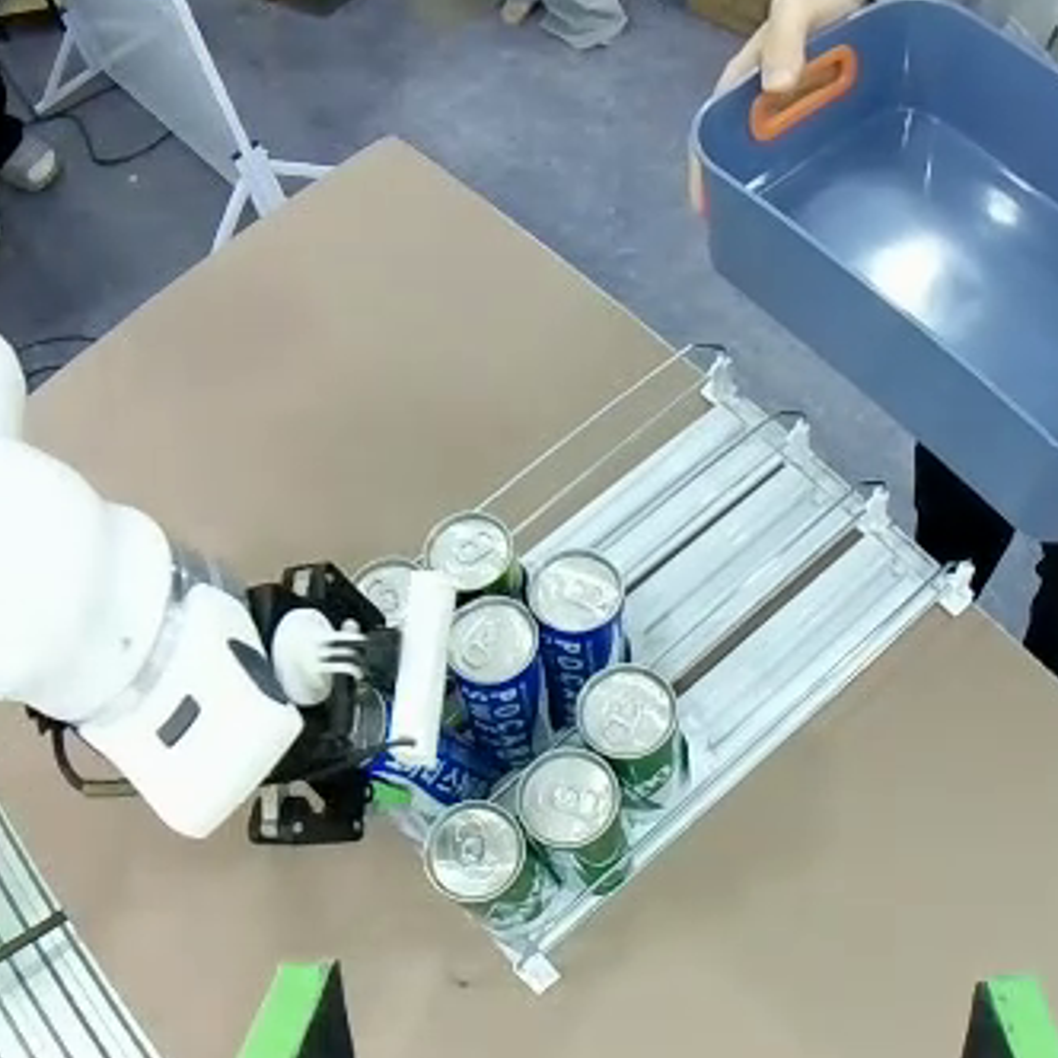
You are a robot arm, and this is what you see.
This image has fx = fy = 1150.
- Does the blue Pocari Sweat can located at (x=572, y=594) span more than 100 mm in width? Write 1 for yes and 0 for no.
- 0
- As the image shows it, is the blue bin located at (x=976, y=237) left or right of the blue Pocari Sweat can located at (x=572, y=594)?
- right
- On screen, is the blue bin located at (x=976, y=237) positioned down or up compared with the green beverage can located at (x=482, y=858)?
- up
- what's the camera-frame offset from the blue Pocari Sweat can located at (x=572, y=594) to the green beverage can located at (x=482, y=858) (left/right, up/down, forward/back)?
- left 42 mm, then down 132 mm, then back 42 mm
